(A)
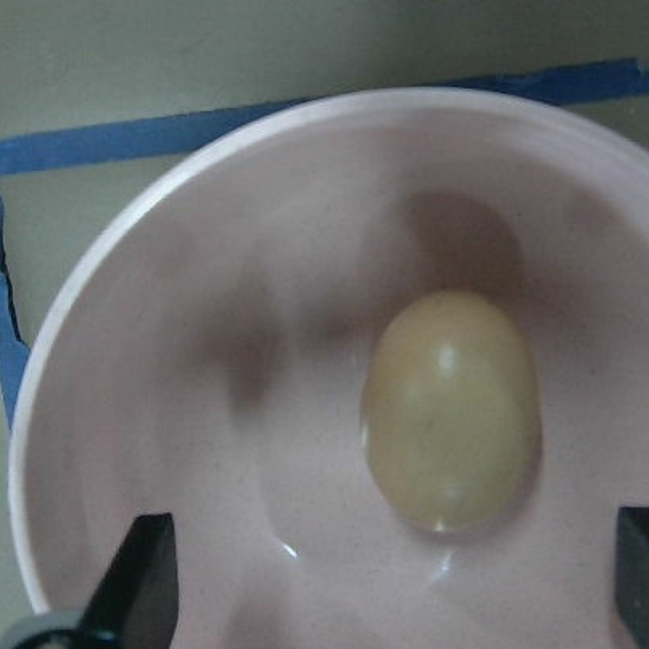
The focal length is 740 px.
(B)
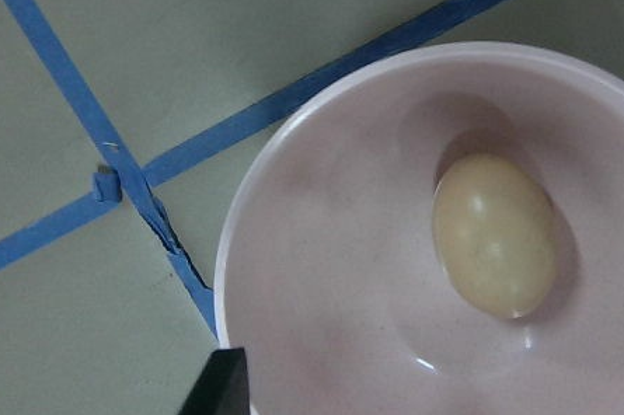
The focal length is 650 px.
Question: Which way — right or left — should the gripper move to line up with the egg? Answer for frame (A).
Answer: right

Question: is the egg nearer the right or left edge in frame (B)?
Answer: right

